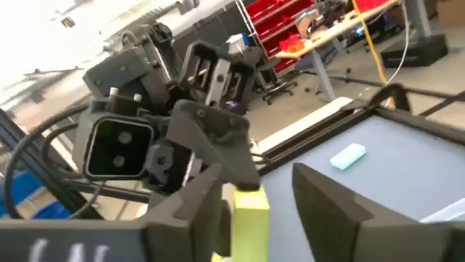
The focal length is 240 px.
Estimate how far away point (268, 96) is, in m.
3.69
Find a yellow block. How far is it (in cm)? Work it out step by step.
Position in the image: (251, 213)
Opposite edges: (233, 224), (268, 225)
Size in pixels = √((268 - 233)² + (225 - 224)²) = 35 px
Real size ≈ 1.6 cm
Distance = focal length · real size / size in pixels = 240 · 1.6 / 35 = 11.0 cm
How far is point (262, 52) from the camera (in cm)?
371.9
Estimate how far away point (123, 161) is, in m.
0.17
